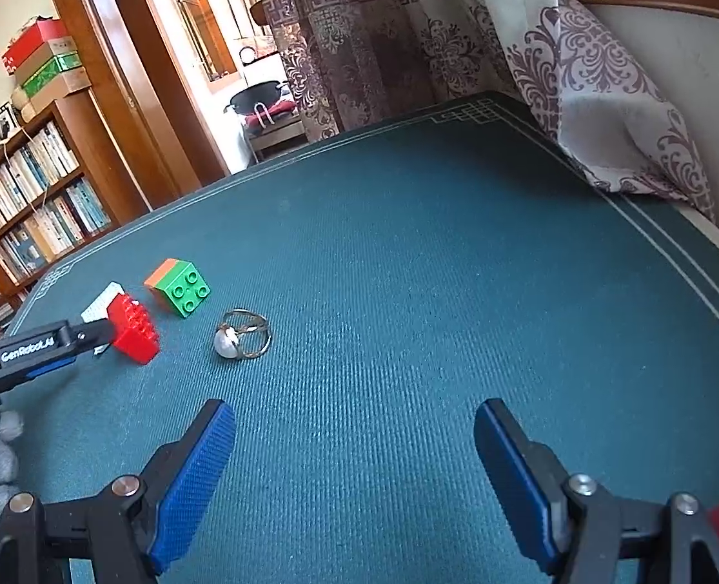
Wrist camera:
1. Is the gap between the camera and pixel (225, 492) smaller than 0.1 m?
no
2. So how far away from us is pixel (254, 265) in this picture, in metres?
0.308 m
3. Depth estimate for pixel (342, 171), please. Use metres.
0.388 m
4. How far does the camera sit from pixel (124, 575), in metres?
0.045 m
5. I need the actual distance from pixel (320, 267) to pixel (64, 181), not the on-screen one. Use metres.
1.350 m
6. Is pixel (676, 142) out past 0.46 m from the camera?
no
